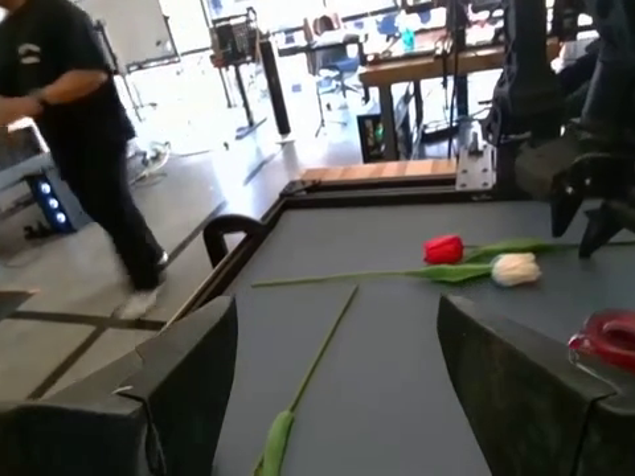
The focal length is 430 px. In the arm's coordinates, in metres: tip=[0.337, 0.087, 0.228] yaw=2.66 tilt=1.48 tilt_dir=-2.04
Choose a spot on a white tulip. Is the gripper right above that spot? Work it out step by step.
White tulip: pixel (515, 271)
Spot straight below the gripper: below the image
Offset right in the image ≈ 0.180 m
Offset up in the image ≈ 0.294 m
Image right, in the arm's axes = (cos(yaw), sin(yaw)) = (cos(2.66), sin(2.66)) = (-0.886, 0.463)
Image up, in the arm's axes = (-sin(yaw), cos(yaw)) = (-0.463, -0.886)
Move = offset right * image right + offset up * image up = 0.180 * (-0.886, 0.463) + 0.294 * (-0.463, -0.886) = (-0.296, -0.177) m
Goal = tip + move = (0.337, 0.087) + (-0.296, -0.177) = (0.041, -0.090) m
Length of the move = sqrt((-0.296)^2 + (-0.177)^2) = 0.345 m
Lined up (within 0.02 m)? 0.345 >= 0.02, so no
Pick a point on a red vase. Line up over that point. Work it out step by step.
Red vase: pixel (621, 336)
Spot straight below the gripper: below the image
Offset right in the image ≈ 0.138 m
Offset up in the image ≈ 0.084 m
Image right, in the arm's axes = (cos(yaw), sin(yaw)) = (cos(2.66), sin(2.66)) = (-0.886, 0.463)
Image up, in the arm's axes = (-sin(yaw), cos(yaw)) = (-0.463, -0.886)
Move = offset right * image right + offset up * image up = 0.138 * (-0.886, 0.463) + 0.084 * (-0.463, -0.886) = (-0.161, -0.011) m
Goal = tip + move = (0.337, 0.087) + (-0.161, -0.011) = (0.176, 0.076) m
Length of the move = sqrt((-0.161)^2 + (-0.011)^2) = 0.161 m
Already lined up (within 0.02 m)? 0.161 >= 0.02, so no
